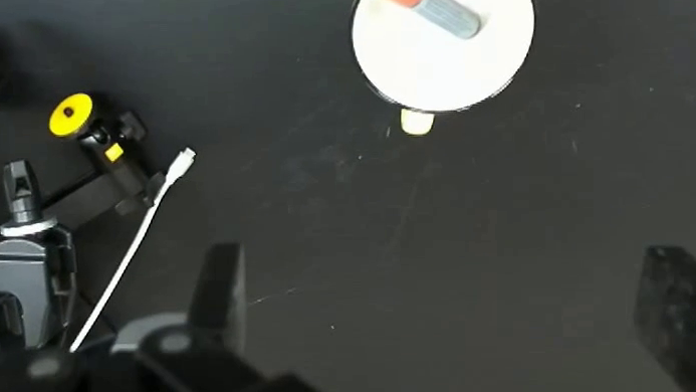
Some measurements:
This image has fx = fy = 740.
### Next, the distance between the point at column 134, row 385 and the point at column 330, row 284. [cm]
52.2 centimeters

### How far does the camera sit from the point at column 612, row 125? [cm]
52.0 centimeters

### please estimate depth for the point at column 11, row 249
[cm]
45.9 centimeters

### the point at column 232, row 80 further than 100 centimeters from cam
no

